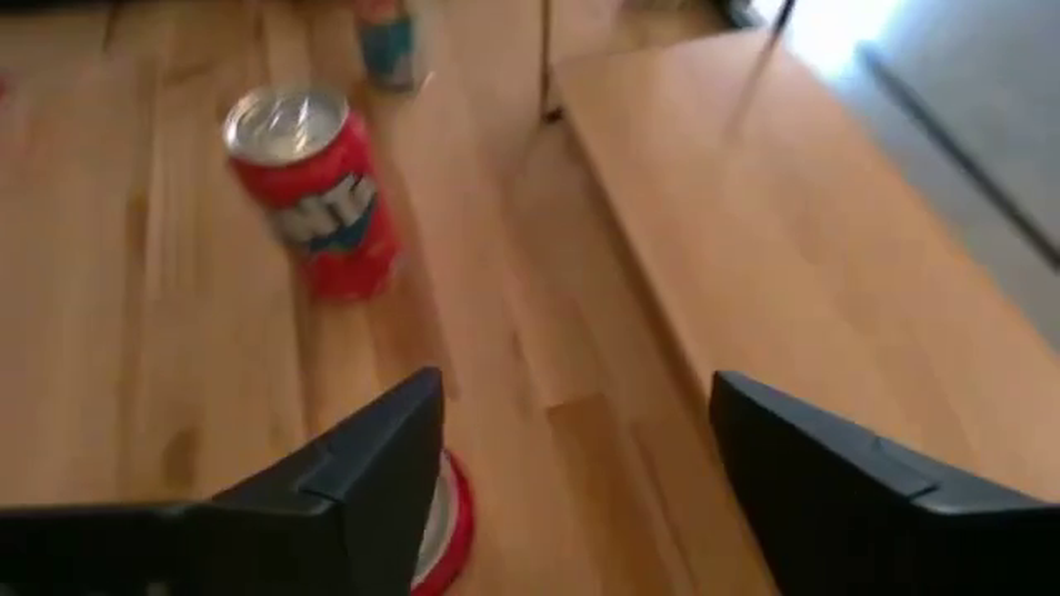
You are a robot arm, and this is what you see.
How wide is the red can where the fingers would close on it? Round it.
Answer: The true width of the red can is 6 centimetres.
What is the true length of the red can, not its size in pixels? Round it.
Answer: End to end, the red can spans about 12 centimetres.
Tell me the distance from the viewpoint to the red can. Round it.
Answer: The distance between the lens and the red can is 24 centimetres.
